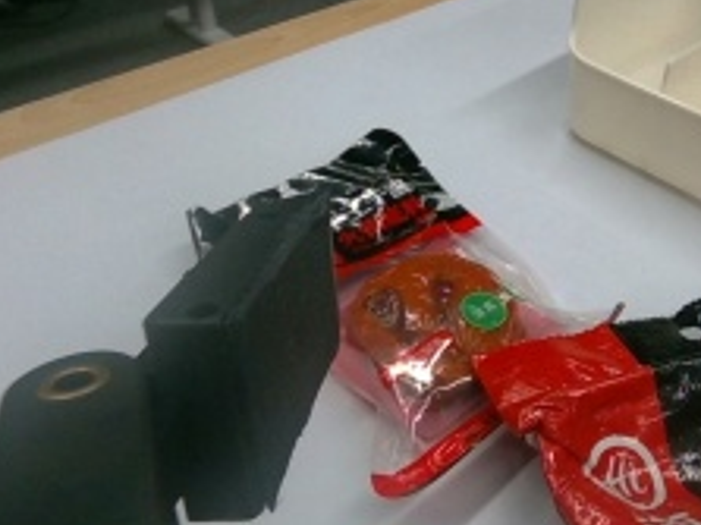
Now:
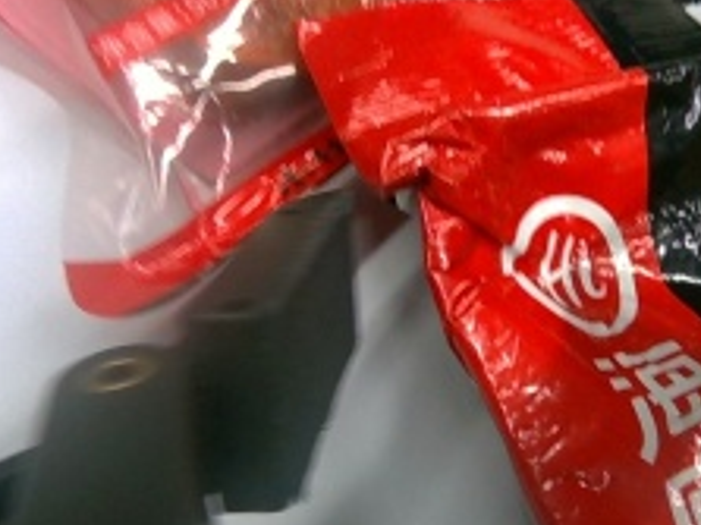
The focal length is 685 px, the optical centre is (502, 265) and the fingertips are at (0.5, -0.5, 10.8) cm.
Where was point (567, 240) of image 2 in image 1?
[620, 460]
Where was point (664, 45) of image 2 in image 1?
[666, 352]
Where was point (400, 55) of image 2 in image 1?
[524, 367]
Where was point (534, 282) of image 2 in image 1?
[603, 482]
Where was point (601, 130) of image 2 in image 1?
[632, 398]
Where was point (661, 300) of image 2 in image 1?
[677, 490]
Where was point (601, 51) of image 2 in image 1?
[630, 358]
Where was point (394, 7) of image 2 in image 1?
[519, 344]
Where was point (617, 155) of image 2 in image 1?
[643, 411]
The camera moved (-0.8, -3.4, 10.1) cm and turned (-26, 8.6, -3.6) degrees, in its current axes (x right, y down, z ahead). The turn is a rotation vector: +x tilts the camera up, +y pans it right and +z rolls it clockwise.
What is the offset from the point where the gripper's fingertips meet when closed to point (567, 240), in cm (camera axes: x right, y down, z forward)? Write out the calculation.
Same point in image 1: (620, 460)
Lens distortion: small
Corrected for the turn = (620, 460) rotated by (26, -8.6, 3.6) degrees = (511, 146)
Parallax in y = 146 − 240 = -94 px
Pixels from centre = 146 − 265 = -119 px
Depth = (focal length × move down − pixels from centre × move ahead) ÷ parallax = (685 × (-3.4) − (-119) × 10.1) ÷ (-94) = (-2329 − (-1201.9)) ÷ (-94) = -1127.1 ÷ (-94) = 12.0 cm
Right of the camera = (x − centre x) × depth ÷ focal length = (567 − 502) × 12.0 ÷ 685 = 1.1 cm
Down from the camera = (y − centre y) × depth ÷ focal length = (240 − 265) × 12.0 ÷ 685 = -0.4 cm
From the fingertips = (right, down, depth) − fingertips = (1.1, -0.4, 12.0) − (0.5, -0.5, 10.8) = (0.6, 0.1, 1.2) cm
If I closed now, would that point be between the fingertips? maybe
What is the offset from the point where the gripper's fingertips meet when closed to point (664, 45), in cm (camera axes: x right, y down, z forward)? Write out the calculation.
Same point in image 1: (666, 352)
Lens distortion: small
Corrected for the turn = (666, 352) rotated by (26, -8.6, 3.6) degrees = (568, 41)
Parallax in x = 568 − 664 = -96 px
Pixels from centre = 568 − 502 = 66 px
Depth = (focal length × move right − pixels from centre × move ahead) ÷ parallax = (685 × (-0.8) − 66 × 10.1) ÷ (-96) = (-548 − 666.6) ÷ (-96) = -1214.6 ÷ (-96) = 12.7 cm
Right of the camera = (x − centre x) × depth ÷ focal length = (664 − 502) × 12.7 ÷ 685 = 3.0 cm
Down from the camera = (y − centre y) × depth ÷ focal length = (45 − 265) × 12.7 ÷ 685 = -4.1 cm
From the fingertips = (right, down, depth) − fingertips = (3.0, -4.1, 12.7) − (0.5, -0.5, 10.8) = (2.5, -3.6, 1.9) cm
If I closed now, would that point be between the fingertips? no
